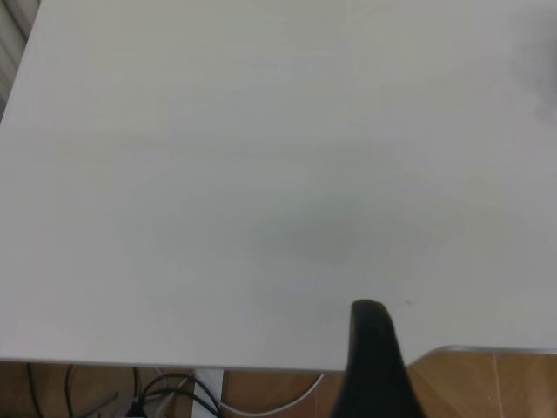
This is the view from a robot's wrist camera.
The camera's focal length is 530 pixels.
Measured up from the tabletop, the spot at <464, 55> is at 0 inches.
